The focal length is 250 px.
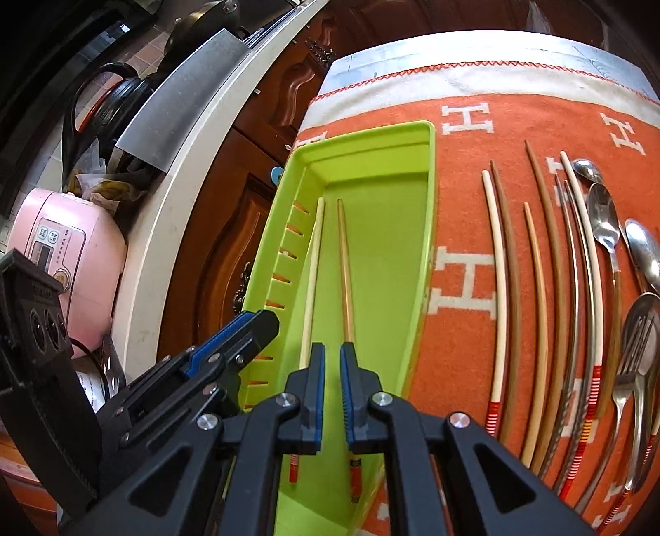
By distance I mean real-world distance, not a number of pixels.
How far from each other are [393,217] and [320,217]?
6.3 cm

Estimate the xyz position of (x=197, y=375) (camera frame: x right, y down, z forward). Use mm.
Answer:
(-60, 41, 98)

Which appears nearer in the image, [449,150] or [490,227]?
[490,227]

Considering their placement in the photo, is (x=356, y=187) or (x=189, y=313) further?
(x=189, y=313)

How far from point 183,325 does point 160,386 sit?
0.166 meters

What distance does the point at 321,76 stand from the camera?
46.6 cm

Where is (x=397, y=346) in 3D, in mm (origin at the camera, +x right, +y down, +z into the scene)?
(42, 39, 151)

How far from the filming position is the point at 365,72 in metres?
0.257

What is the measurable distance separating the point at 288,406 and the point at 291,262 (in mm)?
135

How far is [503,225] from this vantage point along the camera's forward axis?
0.431 feet

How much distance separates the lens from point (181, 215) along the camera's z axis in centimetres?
23.6

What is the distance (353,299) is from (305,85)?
51.9 centimetres

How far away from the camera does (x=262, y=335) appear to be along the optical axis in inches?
5.63

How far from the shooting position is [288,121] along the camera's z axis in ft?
1.306

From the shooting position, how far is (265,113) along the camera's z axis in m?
0.348

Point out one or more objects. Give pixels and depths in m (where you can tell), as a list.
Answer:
- green tray (427,215)
- orange cloth (466,193): 0.151 m

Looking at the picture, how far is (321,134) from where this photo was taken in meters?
0.251

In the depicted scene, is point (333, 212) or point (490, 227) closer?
point (490, 227)
